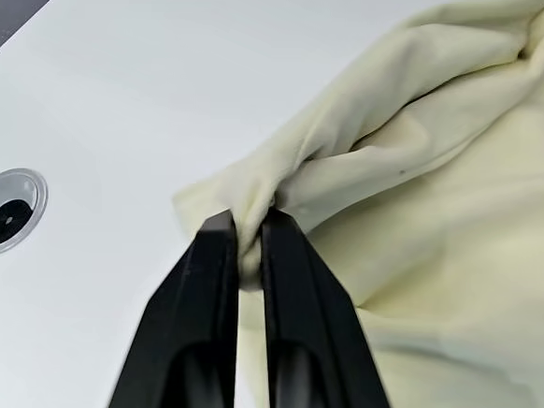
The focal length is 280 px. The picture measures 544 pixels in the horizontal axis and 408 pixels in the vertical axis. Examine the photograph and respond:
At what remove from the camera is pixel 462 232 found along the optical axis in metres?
0.14

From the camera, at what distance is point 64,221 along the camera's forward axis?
0.19 meters

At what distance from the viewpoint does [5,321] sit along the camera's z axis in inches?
6.53

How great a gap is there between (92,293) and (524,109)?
0.878 ft

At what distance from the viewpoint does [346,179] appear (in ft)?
0.33

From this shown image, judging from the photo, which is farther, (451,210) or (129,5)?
(129,5)

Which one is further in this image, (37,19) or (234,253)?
(37,19)

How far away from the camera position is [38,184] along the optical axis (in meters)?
0.20

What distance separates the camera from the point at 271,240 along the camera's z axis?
72mm

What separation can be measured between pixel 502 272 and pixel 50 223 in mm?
263

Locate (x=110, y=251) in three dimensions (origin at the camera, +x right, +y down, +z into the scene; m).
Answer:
(-0.100, 0.030, 0.176)

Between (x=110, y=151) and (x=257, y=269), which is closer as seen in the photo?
(x=257, y=269)

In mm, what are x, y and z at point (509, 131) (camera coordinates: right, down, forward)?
(128, -39, 154)

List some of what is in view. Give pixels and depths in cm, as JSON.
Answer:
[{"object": "round grommet", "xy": [8, 211], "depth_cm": 20.0}]

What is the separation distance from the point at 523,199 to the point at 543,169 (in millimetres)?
22

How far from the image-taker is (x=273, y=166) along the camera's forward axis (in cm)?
8.8

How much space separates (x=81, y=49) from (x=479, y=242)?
34.0 cm

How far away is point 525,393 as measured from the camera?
0.12 meters
